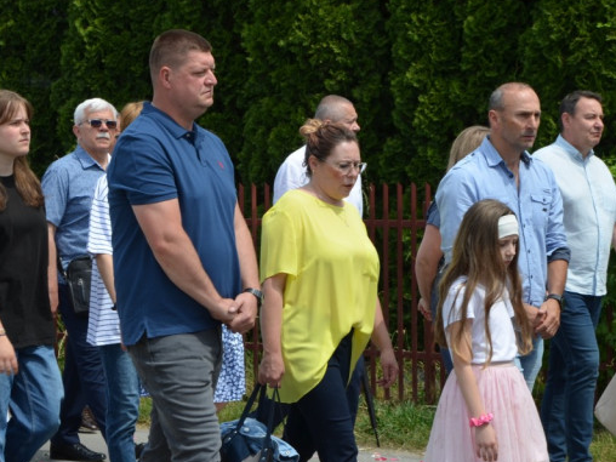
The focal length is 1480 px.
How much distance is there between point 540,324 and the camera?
6.89 meters

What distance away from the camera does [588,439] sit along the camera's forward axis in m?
7.74

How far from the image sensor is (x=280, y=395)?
620 centimetres

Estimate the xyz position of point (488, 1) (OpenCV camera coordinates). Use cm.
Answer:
(137, -175, 1131)

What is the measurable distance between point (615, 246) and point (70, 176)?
3.02m

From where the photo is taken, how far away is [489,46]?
37.1ft

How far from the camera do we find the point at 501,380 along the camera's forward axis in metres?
5.57

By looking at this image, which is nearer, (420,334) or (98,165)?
(98,165)

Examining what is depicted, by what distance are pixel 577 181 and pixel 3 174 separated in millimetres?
3070

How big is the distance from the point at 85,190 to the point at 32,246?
5.56 feet

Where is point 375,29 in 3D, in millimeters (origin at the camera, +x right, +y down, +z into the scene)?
(554, -1653, 12204)

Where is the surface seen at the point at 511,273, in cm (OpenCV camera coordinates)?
(79, 17, 576)

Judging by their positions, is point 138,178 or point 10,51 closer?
point 138,178

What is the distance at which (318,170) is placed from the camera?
6.32m

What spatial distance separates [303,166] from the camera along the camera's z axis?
26.6 feet

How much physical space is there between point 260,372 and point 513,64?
19.2 ft

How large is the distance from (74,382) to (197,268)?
13.2 ft

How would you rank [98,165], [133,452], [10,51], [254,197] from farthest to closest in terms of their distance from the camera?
[10,51], [254,197], [98,165], [133,452]

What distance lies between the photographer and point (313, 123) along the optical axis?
6765 mm

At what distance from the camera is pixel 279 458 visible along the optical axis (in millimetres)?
5833

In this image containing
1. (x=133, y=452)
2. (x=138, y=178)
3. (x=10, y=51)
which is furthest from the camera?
(x=10, y=51)

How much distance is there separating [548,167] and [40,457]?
12.4 feet
